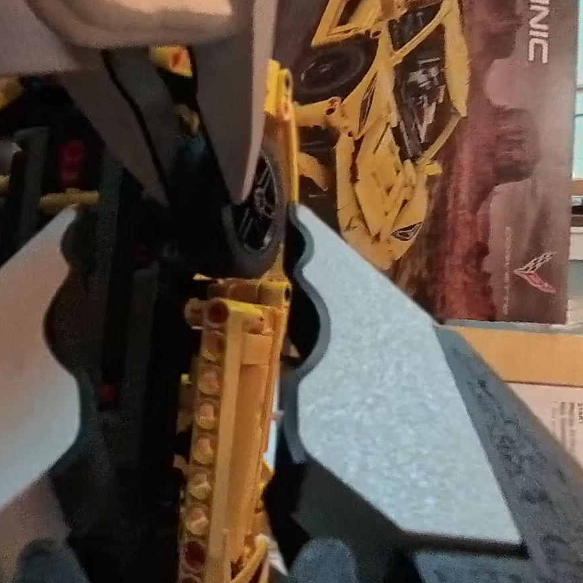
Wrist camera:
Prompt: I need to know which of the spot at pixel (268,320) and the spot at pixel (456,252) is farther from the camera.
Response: The spot at pixel (456,252)

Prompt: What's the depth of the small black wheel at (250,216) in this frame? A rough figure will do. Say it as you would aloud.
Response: Fourteen centimetres

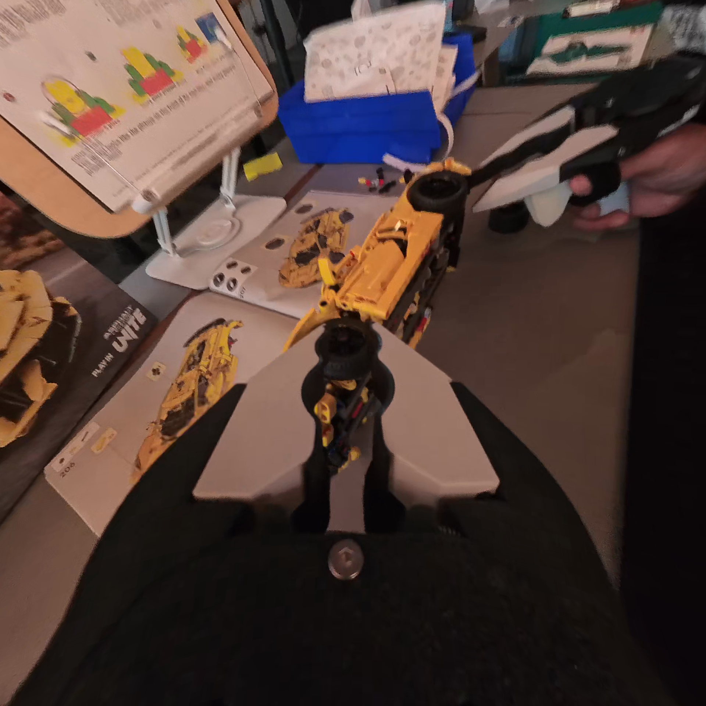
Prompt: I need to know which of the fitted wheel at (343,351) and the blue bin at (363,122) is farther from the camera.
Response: The blue bin

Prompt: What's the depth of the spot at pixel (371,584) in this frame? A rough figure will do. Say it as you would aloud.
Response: Five centimetres

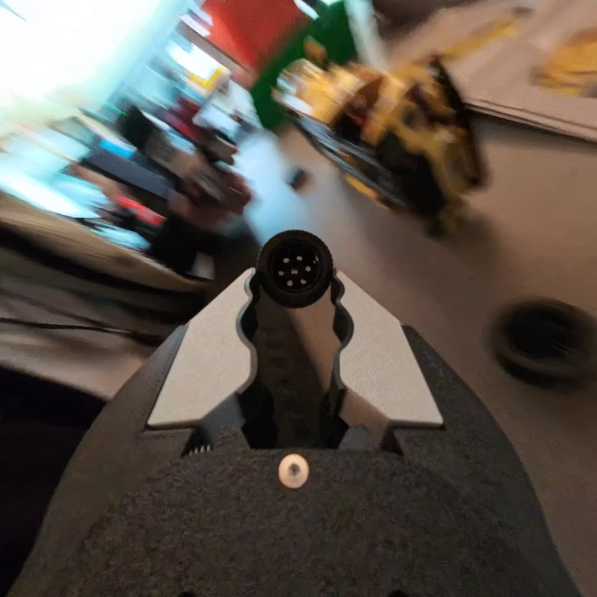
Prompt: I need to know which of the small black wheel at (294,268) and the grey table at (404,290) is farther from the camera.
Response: The grey table

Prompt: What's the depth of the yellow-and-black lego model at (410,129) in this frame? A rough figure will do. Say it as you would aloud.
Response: Fifteen centimetres

